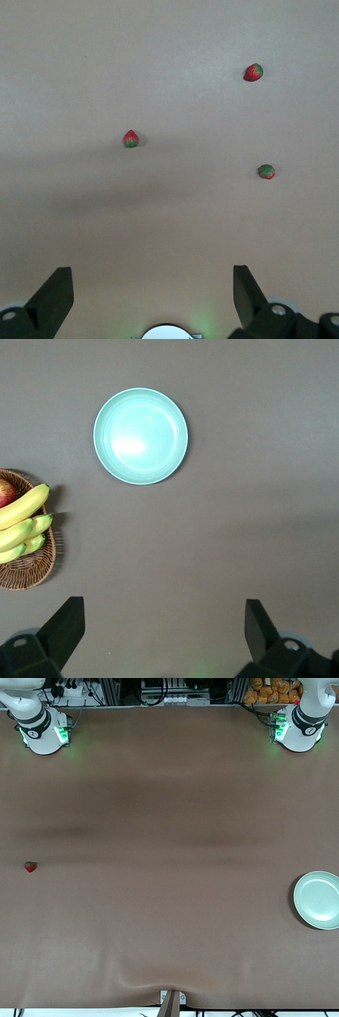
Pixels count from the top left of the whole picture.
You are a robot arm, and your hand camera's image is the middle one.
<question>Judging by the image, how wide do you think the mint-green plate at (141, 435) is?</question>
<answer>20.0 centimeters</answer>
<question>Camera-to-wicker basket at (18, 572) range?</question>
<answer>64.1 centimeters</answer>
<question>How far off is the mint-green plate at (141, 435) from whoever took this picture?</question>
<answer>59.2 centimeters</answer>
